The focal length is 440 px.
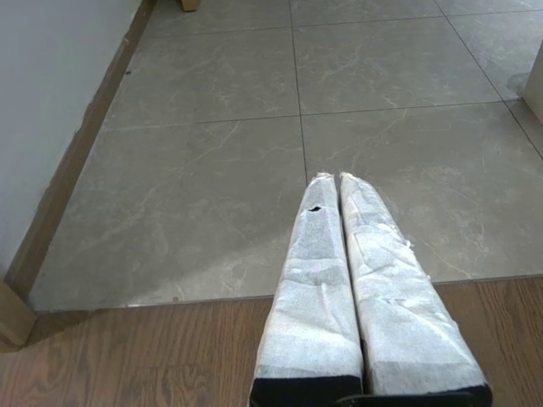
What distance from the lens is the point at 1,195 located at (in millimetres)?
890

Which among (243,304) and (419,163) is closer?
(243,304)

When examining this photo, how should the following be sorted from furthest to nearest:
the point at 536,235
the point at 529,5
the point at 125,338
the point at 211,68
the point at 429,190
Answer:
the point at 529,5 > the point at 211,68 > the point at 429,190 > the point at 536,235 > the point at 125,338

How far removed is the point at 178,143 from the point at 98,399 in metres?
0.703

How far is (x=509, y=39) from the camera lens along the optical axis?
60.13 inches

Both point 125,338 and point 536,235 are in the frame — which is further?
point 536,235

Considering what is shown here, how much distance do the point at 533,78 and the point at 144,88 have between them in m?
1.194

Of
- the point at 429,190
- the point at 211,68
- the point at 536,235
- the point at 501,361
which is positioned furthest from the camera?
the point at 211,68

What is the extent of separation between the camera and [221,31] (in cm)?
174.4

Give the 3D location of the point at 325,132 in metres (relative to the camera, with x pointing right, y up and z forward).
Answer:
(0.152, 0.199, 1.230)

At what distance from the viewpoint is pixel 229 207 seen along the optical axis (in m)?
1.053

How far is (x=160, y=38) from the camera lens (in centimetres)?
174.7

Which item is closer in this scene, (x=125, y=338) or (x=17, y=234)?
(x=125, y=338)

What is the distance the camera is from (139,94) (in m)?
1.461

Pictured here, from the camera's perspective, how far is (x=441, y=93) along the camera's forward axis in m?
1.318

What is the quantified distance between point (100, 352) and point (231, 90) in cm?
90.3

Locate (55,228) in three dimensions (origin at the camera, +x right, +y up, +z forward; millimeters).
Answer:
(-503, -59, 1050)

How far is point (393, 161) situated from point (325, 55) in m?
0.600

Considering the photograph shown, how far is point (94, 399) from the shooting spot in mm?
759

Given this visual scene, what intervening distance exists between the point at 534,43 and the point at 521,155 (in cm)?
64.9

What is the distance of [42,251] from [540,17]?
1851 mm

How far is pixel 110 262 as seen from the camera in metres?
0.969

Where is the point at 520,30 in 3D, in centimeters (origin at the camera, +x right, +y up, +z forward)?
(91.7, 63.9, 156.1)
